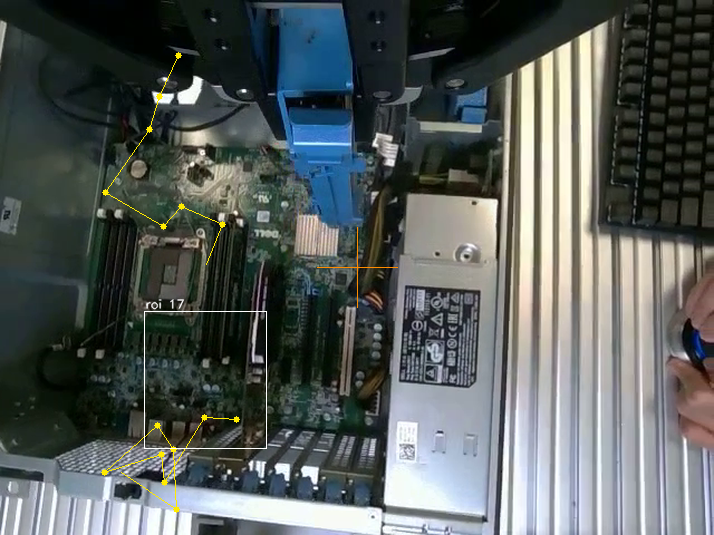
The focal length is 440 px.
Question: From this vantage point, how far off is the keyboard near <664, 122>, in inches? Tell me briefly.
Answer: Close to 17.0 in.

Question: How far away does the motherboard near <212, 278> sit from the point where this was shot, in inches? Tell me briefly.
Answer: I'd say 18.0 in.

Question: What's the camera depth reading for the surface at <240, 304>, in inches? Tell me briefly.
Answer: 17.9 in, roughly.

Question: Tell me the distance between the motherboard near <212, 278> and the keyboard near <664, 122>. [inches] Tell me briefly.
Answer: Straight line: 19.1 in.

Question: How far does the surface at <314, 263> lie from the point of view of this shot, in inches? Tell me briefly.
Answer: Estimated at 18.0 in.

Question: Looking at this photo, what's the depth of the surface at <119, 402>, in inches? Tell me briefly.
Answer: Roughly 18.0 in.

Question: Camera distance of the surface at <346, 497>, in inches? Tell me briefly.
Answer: Roughly 11.5 in.

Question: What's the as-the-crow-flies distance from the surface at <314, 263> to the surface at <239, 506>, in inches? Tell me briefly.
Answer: About 9.3 in, straight-line.

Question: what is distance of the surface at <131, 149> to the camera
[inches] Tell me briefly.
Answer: It's about 19.2 in away.

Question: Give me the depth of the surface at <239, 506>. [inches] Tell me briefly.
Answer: Somewhere near 11.2 in.

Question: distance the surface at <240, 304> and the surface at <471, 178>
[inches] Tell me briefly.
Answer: Around 10.3 in.

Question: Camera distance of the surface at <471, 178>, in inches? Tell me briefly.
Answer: It's 14.5 in away.

